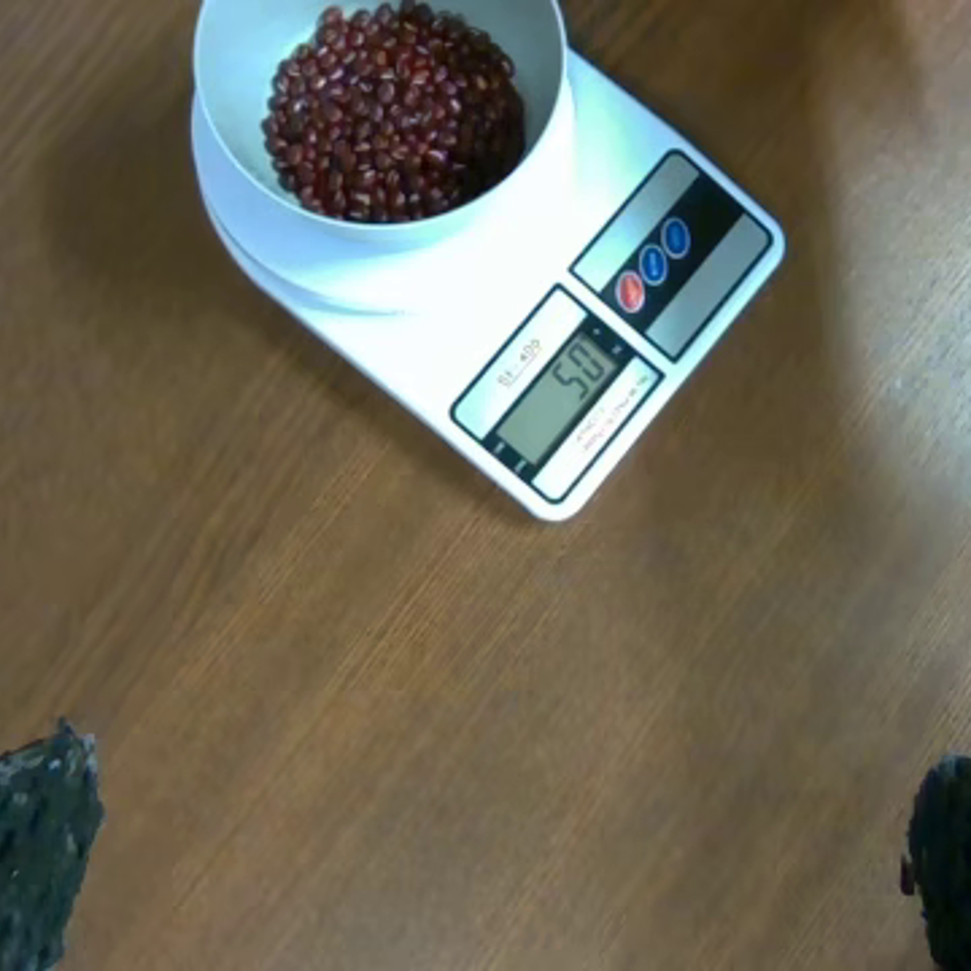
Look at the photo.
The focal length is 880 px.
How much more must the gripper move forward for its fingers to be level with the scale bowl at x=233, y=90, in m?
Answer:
0.254 m
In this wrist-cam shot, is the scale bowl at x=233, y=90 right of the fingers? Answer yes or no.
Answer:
no
